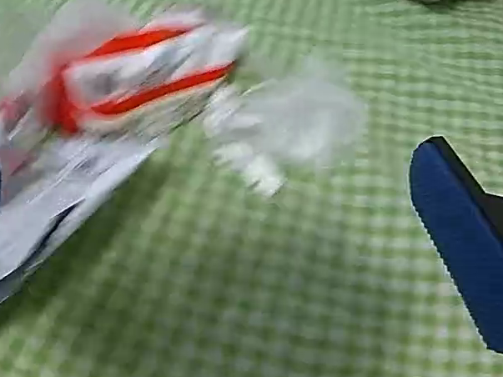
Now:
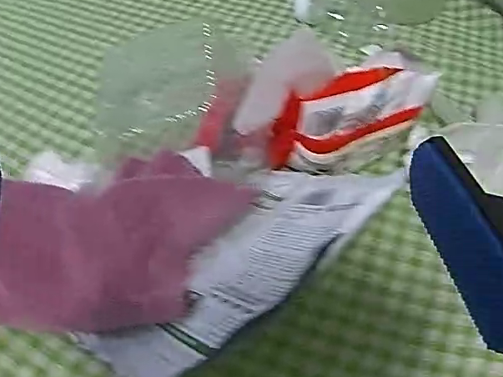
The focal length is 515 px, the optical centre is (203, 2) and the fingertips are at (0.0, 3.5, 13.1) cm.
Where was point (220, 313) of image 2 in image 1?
out of view
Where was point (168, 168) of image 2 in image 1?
out of view
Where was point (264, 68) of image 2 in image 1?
[45, 33]
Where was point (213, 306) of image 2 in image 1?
out of view
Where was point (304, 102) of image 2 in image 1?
[73, 65]
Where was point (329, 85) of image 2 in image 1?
[101, 46]
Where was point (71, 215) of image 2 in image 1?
out of view
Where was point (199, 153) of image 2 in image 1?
out of view
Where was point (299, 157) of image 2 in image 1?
[82, 123]
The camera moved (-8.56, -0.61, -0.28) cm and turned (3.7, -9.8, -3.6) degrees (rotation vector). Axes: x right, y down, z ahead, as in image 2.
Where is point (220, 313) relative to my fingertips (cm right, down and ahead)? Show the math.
Same point in image 1: out of view, so can't triangulate
Depth by eye ≈ 19.8 cm
Right of the camera ≈ 0.8 cm
Down from the camera ≈ 13.8 cm
From the fingertips = (right, down, depth) − fingertips = (0.8, 13.8, 19.8) − (0.0, 3.5, 13.1) = (0.8, 10.3, 6.7) cm
Between the fingers? no
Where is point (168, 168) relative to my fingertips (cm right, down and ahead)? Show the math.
Same point in image 1: out of view, so can't triangulate
Depth by eye ≈ 27.4 cm
Right of the camera ≈ -1.9 cm
Down from the camera ≈ 9.2 cm
From the fingertips = (right, down, depth) − fingertips = (-1.9, 9.2, 27.4) − (0.0, 3.5, 13.1) = (-1.9, 5.7, 14.3) cm
Between the fingers? no
